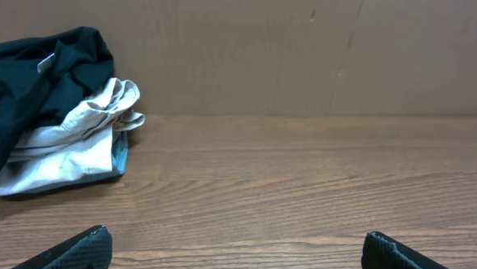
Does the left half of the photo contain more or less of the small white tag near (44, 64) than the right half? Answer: more
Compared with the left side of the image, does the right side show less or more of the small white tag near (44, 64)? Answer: less
